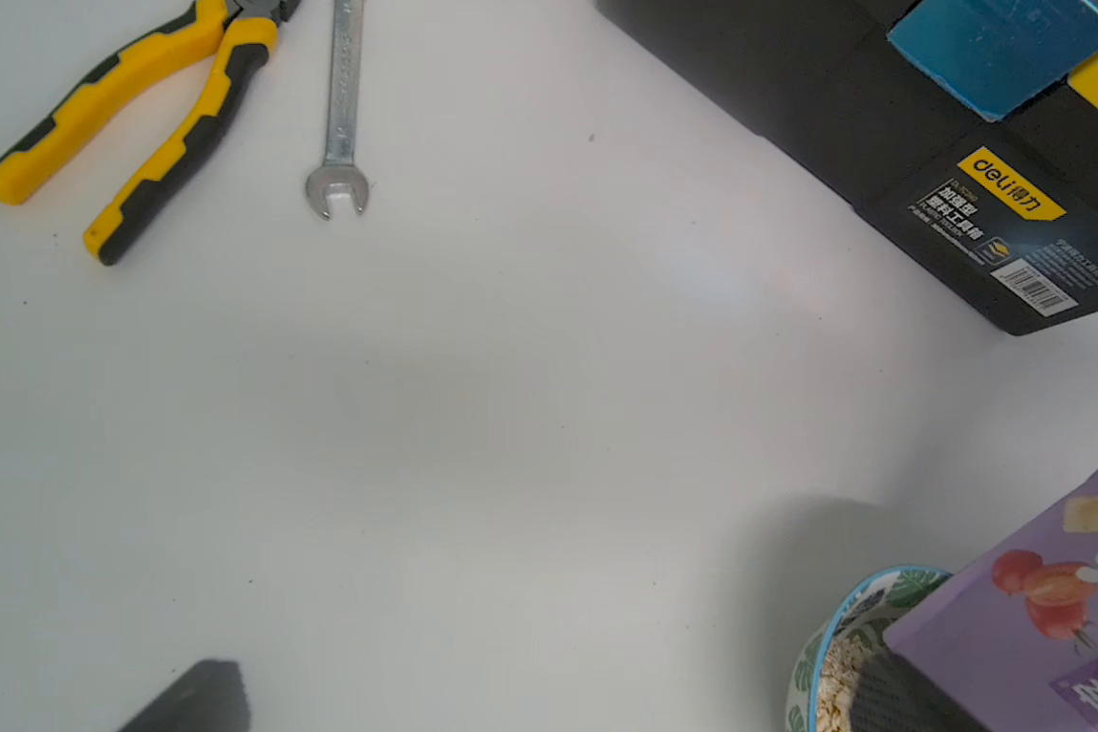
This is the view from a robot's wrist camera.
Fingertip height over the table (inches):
6
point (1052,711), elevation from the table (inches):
4
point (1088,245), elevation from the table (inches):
3
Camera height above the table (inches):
10
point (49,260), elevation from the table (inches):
0
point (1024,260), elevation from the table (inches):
2
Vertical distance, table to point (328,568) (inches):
0
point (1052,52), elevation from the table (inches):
5
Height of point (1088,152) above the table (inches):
4
